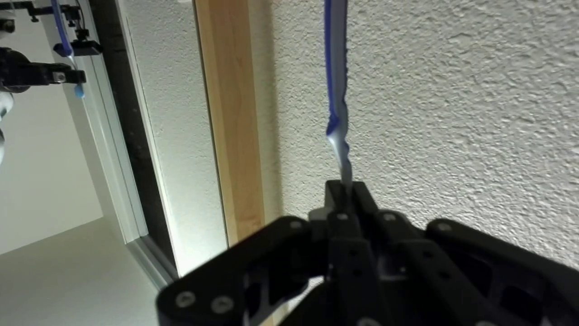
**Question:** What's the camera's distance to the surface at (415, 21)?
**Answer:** ~29.5 centimeters

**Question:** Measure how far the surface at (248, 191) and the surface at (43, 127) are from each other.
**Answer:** ~213.4 centimeters

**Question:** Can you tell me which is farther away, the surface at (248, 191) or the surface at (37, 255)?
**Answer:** the surface at (37, 255)

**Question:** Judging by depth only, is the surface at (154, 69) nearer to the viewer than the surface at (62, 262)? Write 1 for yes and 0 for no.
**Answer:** 1

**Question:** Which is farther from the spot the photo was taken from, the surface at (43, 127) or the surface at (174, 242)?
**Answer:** the surface at (43, 127)

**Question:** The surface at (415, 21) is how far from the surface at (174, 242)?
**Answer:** ~103.5 centimeters

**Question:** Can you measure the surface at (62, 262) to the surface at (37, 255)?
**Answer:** ~22.8 centimeters

